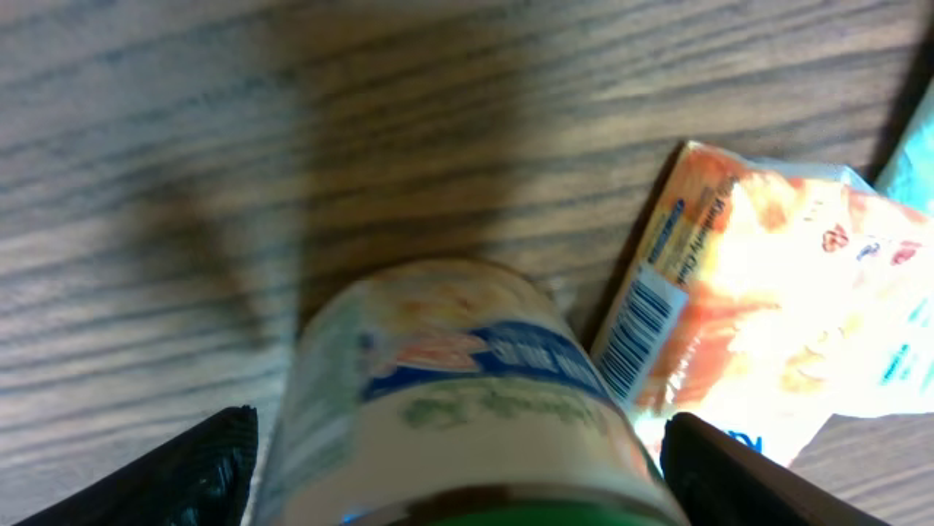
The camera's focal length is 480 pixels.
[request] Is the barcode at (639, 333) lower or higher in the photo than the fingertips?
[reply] Higher.
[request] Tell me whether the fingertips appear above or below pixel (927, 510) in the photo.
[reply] Above.
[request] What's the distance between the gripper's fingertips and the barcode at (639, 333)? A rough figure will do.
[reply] 4 centimeters.
